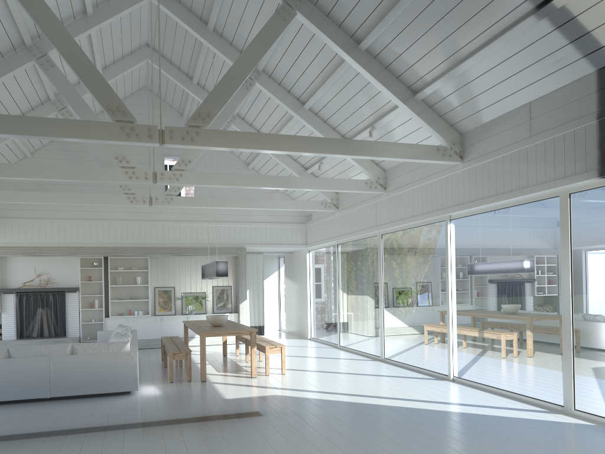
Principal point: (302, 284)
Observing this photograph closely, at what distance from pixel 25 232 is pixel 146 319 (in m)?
3.30

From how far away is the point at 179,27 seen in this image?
9058 mm

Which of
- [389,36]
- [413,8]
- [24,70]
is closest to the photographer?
[413,8]

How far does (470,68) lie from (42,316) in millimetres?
10626

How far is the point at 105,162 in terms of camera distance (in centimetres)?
1011

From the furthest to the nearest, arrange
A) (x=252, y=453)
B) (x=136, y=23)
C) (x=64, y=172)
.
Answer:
(x=136, y=23) → (x=64, y=172) → (x=252, y=453)

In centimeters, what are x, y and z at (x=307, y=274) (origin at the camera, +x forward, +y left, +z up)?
(1378, -13, 25)

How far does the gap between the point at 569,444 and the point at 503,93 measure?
392 cm

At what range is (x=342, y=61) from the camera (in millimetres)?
7283

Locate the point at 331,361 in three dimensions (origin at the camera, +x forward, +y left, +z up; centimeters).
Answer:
(978, -54, -145)

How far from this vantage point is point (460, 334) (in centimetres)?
742

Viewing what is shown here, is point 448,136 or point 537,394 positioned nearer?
point 537,394

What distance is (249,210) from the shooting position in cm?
1331

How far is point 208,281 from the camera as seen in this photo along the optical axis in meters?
13.3

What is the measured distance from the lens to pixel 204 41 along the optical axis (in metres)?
8.45

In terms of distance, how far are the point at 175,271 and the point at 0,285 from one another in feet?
12.6

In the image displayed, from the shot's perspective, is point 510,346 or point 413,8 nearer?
point 413,8

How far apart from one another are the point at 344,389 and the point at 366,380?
0.69 metres

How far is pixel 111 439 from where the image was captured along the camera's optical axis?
4.97 metres

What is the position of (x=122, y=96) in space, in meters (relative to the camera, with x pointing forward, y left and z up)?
(12.25, 4.23, 4.41)

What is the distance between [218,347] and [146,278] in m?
2.61

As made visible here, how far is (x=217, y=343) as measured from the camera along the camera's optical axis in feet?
42.5
